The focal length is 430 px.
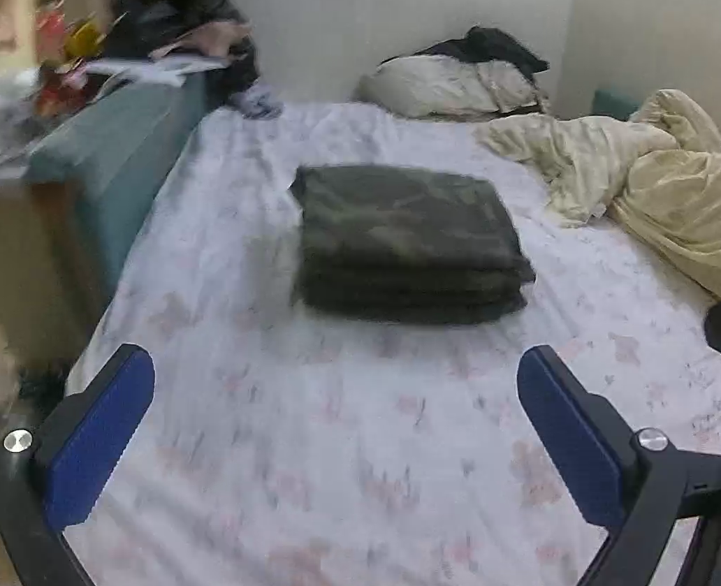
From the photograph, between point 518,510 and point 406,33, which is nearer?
point 518,510

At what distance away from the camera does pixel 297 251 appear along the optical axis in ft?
2.039

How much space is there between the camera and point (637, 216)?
75.5 cm

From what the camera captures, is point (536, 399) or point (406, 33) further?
point (406, 33)

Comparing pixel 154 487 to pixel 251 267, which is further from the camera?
pixel 251 267

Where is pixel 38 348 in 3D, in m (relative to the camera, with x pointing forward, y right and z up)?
(0.765, -0.713, -0.157)

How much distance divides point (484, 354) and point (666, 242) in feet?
1.592

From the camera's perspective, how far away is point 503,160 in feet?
3.686

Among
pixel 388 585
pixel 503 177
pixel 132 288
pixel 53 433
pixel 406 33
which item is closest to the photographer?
pixel 53 433

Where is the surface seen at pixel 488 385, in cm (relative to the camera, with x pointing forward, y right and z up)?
(48.2, 14.9, -11.1)

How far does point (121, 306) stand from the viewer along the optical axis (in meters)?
0.463

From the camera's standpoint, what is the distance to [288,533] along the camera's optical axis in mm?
316

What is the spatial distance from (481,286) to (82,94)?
836mm

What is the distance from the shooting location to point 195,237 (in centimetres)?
59.8

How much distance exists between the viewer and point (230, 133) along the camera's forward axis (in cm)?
102.5

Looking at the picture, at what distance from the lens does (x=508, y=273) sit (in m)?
0.541

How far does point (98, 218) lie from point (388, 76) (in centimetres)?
125.1

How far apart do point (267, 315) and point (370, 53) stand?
1.287 metres

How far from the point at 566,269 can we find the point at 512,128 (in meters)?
0.716

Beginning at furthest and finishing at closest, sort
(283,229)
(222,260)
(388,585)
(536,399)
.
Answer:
1. (283,229)
2. (222,260)
3. (388,585)
4. (536,399)

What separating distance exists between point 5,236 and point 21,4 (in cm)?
265.8

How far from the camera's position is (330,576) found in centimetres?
29.1

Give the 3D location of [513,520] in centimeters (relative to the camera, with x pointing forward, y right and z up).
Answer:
(34.4, 14.3, -21.7)
